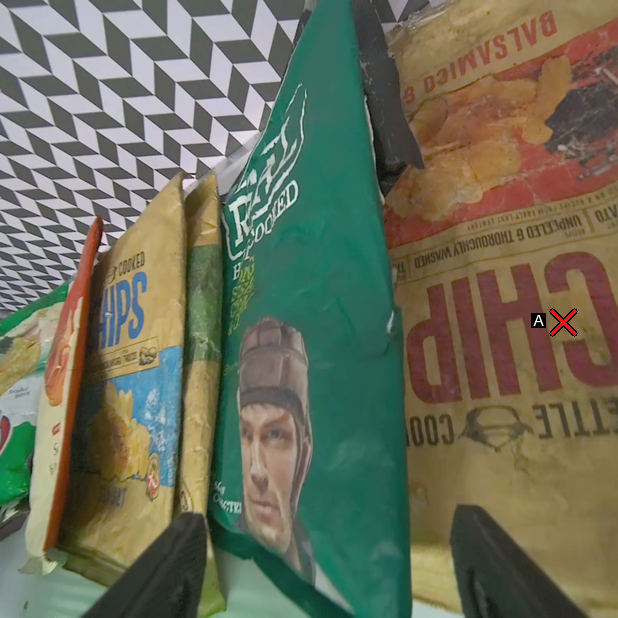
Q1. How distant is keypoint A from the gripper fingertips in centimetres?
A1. 12.3

